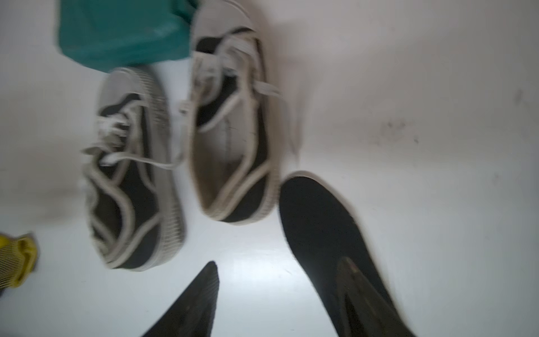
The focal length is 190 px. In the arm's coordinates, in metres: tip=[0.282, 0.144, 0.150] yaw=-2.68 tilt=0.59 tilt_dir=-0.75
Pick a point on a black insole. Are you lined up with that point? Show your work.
Black insole: pixel (321, 221)
Where the gripper would land: (299, 222)
Gap right in the picture ≈ 0.025 m
Gap up in the picture ≈ 0.002 m
Picture right, in the arm's axes = (cos(yaw), sin(yaw)) = (cos(-2.68), sin(-2.68)) = (-0.895, -0.445)
Picture up, in the arm's axes = (-sin(yaw), cos(yaw)) = (0.445, -0.895)
Move = gap right × picture right + gap up × picture up = 0.025 × (-0.895, -0.445) + 0.002 × (0.445, -0.895) = (-0.021, -0.013) m
Goal = tip + move = (0.282, 0.144) + (-0.021, -0.013) = (0.261, 0.131) m
Length of the move = √((-0.021)² + (-0.013)²) = 0.025 m
Lined up (within 0.02 m)? 0.025 ≥ 0.02, so no
